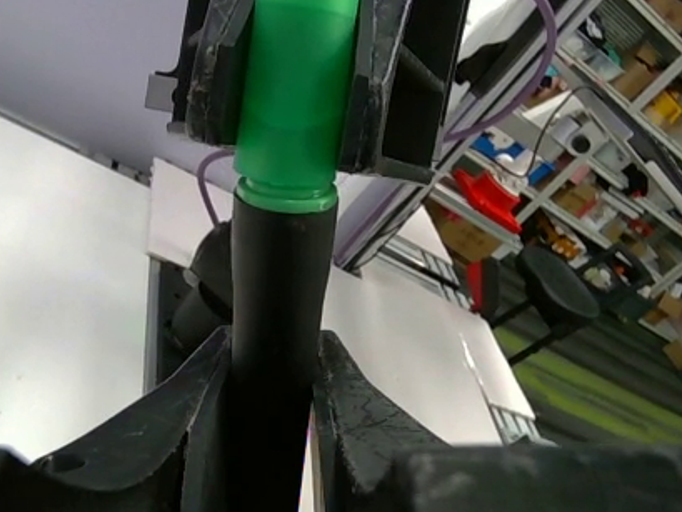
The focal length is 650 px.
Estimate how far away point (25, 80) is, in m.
0.712
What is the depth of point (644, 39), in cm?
389.8
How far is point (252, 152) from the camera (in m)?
0.094
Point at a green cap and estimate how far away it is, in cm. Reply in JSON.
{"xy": [297, 89], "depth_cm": 9.0}
